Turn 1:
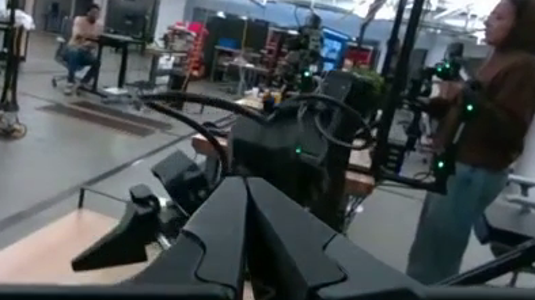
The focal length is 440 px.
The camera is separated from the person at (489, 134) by 1.91 m.
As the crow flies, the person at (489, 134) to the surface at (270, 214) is 2.04 m.
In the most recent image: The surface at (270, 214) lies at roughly 0.08 m from the camera.
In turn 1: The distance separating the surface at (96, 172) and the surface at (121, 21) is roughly 2.55 m.
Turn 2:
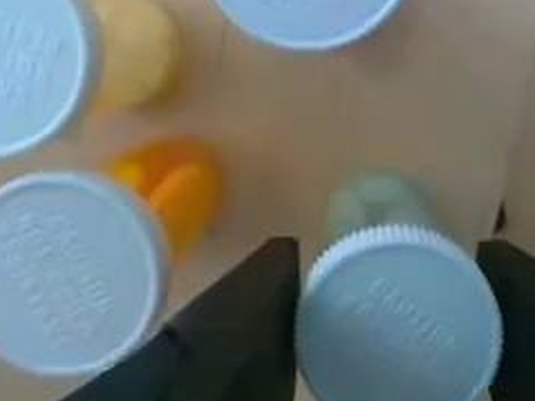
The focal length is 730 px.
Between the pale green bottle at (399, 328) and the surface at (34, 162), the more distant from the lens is the surface at (34, 162).
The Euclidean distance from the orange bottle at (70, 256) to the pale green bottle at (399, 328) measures 0.04 m.
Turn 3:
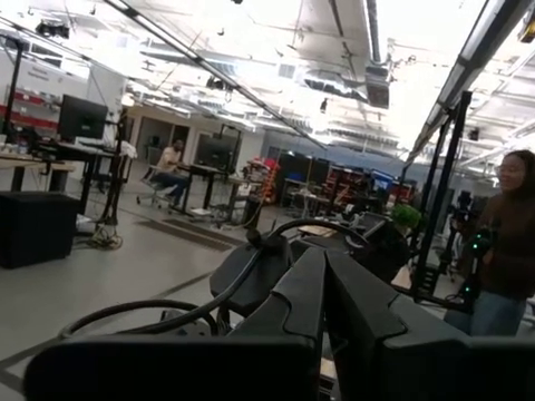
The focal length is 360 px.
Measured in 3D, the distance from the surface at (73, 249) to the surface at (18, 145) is 1.07 m.
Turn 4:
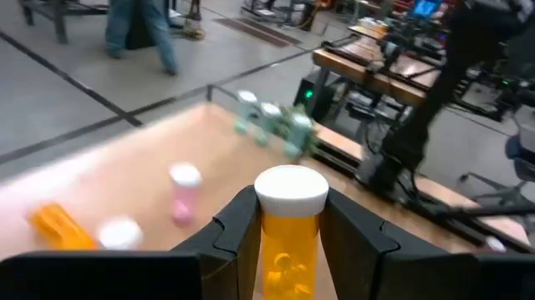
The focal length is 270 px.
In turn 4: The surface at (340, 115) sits 2.67 m from the camera.
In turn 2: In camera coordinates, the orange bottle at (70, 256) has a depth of 0.10 m.
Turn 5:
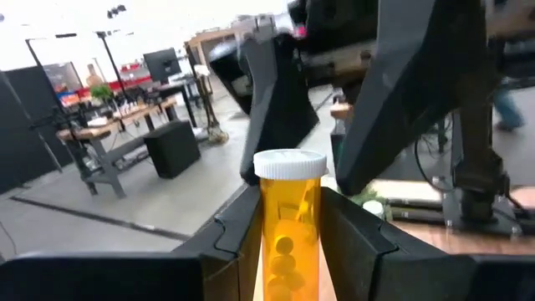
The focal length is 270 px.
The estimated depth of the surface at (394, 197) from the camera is 0.71 m.
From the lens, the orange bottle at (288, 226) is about 0.09 m away.
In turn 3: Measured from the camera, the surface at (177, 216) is 5.84 m away.
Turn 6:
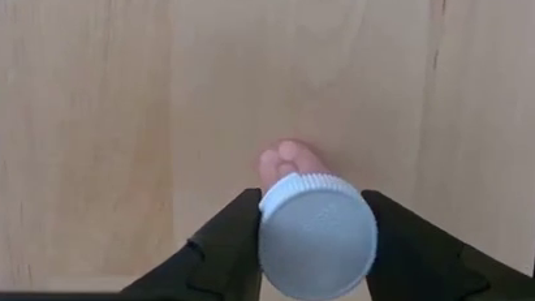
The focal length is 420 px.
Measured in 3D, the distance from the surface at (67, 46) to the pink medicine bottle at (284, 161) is 0.08 m.
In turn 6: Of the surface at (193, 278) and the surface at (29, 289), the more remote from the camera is the surface at (29, 289).
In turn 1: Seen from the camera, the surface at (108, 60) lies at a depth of 5.60 m.
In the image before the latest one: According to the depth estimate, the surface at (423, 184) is 0.73 m from the camera.
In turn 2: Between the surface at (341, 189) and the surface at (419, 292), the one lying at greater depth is the surface at (341, 189).
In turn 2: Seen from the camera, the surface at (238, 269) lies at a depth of 0.09 m.
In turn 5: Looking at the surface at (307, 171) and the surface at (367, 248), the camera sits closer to the surface at (367, 248).
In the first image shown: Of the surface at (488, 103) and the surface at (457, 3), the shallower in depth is the surface at (488, 103).
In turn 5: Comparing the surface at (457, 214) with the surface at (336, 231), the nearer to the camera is the surface at (336, 231).
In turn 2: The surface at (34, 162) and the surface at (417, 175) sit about 0.08 m from each other.
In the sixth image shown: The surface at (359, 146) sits 0.15 m from the camera.
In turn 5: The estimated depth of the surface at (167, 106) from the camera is 3.71 m.
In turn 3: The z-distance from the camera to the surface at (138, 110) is 5.68 m.
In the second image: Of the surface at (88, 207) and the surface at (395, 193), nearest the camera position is the surface at (88, 207).
